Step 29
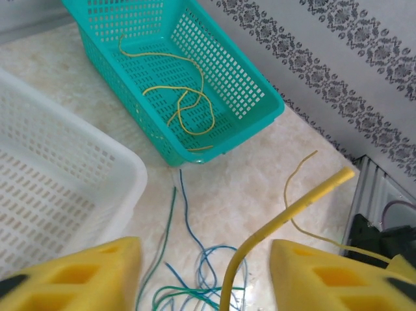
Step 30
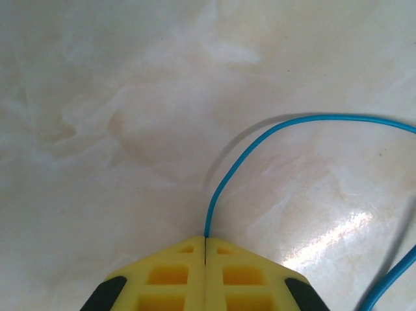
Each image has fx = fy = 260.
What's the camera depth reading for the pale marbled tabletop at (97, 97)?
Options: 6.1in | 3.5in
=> 3.5in
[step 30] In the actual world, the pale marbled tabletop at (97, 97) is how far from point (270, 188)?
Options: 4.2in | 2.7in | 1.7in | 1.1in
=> 2.7in
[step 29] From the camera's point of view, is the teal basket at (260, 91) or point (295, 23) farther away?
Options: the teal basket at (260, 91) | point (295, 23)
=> point (295, 23)
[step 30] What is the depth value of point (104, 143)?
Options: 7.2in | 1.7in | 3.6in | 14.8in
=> 3.6in
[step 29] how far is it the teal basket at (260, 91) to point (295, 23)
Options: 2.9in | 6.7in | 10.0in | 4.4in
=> 10.0in
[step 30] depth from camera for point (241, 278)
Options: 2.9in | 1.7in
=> 2.9in
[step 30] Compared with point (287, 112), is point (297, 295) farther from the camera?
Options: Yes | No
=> No
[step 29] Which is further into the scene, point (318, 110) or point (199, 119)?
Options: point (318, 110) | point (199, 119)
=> point (318, 110)
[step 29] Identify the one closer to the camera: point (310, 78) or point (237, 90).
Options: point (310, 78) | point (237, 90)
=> point (237, 90)
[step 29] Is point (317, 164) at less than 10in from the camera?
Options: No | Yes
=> No
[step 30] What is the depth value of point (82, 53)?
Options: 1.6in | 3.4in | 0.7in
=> 3.4in
